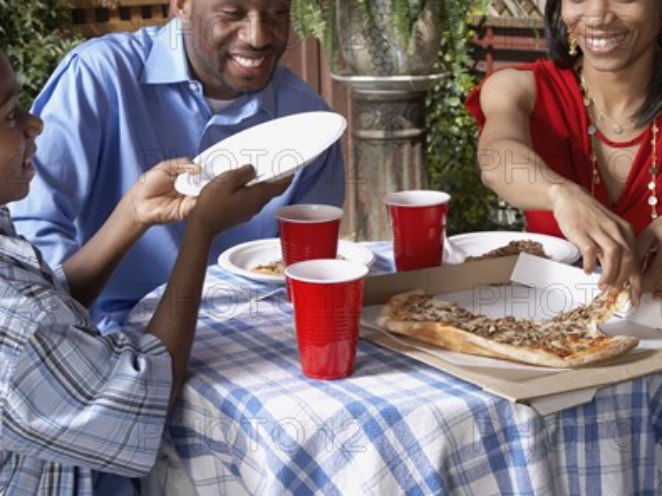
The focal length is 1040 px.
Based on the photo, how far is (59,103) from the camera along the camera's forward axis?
2.21 m

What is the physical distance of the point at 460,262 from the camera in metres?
1.85

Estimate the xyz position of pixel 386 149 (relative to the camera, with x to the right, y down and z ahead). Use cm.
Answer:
(24, -42, 442)

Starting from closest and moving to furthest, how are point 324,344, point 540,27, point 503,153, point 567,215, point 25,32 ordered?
point 324,344 → point 567,215 → point 503,153 → point 25,32 → point 540,27

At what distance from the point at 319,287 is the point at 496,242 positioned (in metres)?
0.72

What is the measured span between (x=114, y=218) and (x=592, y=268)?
0.83m

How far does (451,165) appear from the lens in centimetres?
527

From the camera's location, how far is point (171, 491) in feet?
4.88

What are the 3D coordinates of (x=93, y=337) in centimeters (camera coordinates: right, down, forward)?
(-32, 12, 138)

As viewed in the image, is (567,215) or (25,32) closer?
(567,215)

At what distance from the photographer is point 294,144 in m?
1.81

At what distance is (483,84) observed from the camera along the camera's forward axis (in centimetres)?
241

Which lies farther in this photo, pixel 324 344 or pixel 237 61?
pixel 237 61

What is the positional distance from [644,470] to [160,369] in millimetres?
670

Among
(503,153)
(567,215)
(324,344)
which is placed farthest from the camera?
(503,153)

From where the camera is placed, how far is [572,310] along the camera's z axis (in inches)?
62.6

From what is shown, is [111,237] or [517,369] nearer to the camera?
[517,369]

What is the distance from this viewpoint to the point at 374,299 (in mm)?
1659

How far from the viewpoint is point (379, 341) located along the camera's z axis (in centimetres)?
151

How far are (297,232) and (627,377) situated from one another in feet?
1.97

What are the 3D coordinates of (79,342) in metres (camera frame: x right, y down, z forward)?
(-0.33, 0.12, 1.36)

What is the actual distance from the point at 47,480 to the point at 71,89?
1.04 metres

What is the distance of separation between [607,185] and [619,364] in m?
1.00
